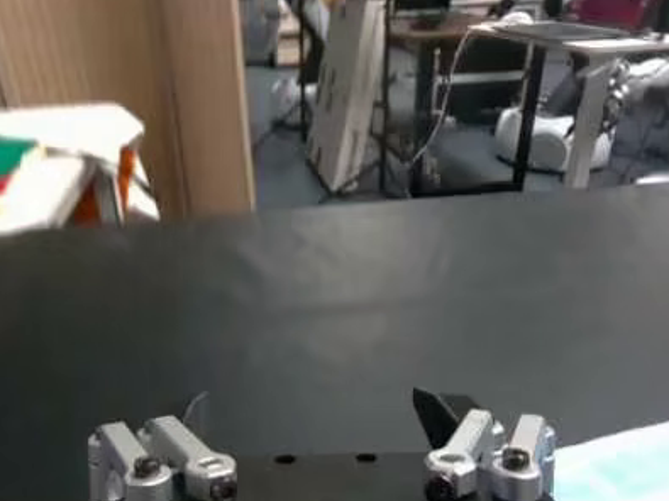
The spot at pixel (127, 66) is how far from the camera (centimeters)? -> Approximately 168.8 centimeters.
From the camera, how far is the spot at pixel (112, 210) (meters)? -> Approximately 1.092 meters.
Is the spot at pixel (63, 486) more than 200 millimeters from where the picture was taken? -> Yes.
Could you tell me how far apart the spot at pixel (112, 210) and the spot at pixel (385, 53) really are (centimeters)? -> Approximately 145.8 centimeters.
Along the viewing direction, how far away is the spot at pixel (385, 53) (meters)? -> Approximately 2.209 meters.
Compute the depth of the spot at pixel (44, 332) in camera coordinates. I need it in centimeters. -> Approximately 39.7 centimeters.
